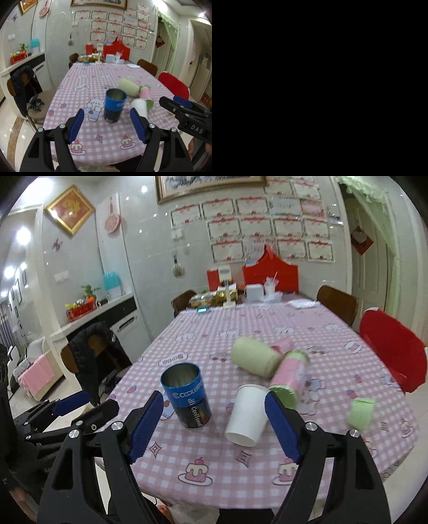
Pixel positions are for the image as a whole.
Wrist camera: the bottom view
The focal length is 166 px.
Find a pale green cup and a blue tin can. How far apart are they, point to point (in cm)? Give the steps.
Pale green cup: pixel (255, 358), depth ~ 36.2 cm
Blue tin can: pixel (187, 394), depth ~ 24.3 cm
Difference in the image plane ~ 14.2 cm
Depth difference = 36.2 - 24.3 = 11.9 cm
Total distance = sqrt(difference in the image plane**2 + depth difference**2) = sqrt(14.2**2 + 11.9**2) = 18.5 cm
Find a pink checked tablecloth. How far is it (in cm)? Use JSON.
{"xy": [214, 457], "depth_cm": 23.4}
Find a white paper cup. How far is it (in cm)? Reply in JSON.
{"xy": [247, 415], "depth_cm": 23.6}
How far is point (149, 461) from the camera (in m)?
0.233
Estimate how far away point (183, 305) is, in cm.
104.0
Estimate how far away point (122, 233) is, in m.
1.161
